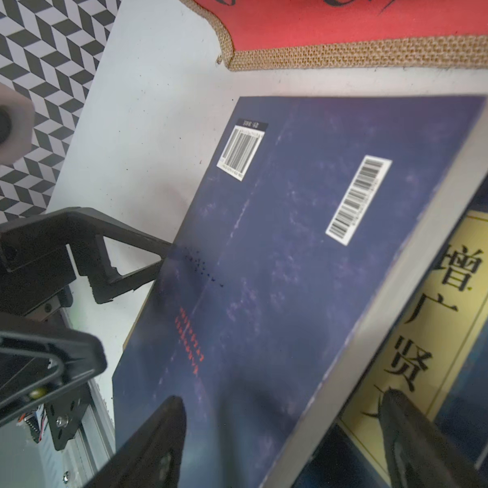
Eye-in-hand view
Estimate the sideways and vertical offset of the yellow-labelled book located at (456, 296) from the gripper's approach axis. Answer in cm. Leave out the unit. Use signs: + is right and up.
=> (6.3, 3.6)
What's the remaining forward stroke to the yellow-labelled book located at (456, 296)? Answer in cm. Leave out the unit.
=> 1.3
